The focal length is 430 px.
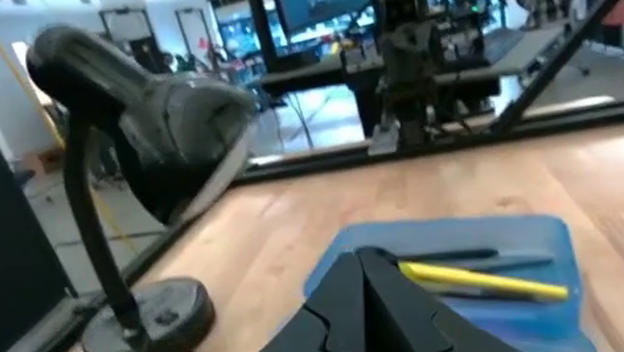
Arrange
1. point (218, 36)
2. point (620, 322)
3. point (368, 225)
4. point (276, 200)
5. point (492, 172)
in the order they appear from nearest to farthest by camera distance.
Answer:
point (620, 322)
point (368, 225)
point (492, 172)
point (276, 200)
point (218, 36)

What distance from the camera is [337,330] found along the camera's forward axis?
0.215 feet

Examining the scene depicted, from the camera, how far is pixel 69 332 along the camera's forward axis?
0.471 m

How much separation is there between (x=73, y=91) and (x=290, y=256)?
0.313 m

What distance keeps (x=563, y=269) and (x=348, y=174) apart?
0.440m

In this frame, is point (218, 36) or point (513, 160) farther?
point (218, 36)

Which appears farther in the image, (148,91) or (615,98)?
(615,98)

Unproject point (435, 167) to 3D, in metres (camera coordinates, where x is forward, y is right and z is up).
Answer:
(0.699, 0.202, 0.013)

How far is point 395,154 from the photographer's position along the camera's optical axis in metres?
0.768

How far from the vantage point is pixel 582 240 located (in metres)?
0.415

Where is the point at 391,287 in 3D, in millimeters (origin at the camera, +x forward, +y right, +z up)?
(83, 16, -22)

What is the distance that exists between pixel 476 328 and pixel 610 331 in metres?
0.327

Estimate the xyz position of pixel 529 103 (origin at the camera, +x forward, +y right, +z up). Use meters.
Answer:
(0.716, 0.365, 0.120)

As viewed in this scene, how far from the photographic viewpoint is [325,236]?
0.567 meters

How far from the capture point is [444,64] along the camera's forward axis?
573 millimetres

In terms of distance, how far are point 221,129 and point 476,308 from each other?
10.08 inches

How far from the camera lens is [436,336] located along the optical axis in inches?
2.47

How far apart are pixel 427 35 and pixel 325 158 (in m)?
0.339

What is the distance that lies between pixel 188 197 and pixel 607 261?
14.47 inches

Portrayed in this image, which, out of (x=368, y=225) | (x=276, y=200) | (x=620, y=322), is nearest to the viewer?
(x=620, y=322)

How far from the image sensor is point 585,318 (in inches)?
12.88

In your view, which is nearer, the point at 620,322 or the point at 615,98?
the point at 620,322

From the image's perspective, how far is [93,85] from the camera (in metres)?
0.321
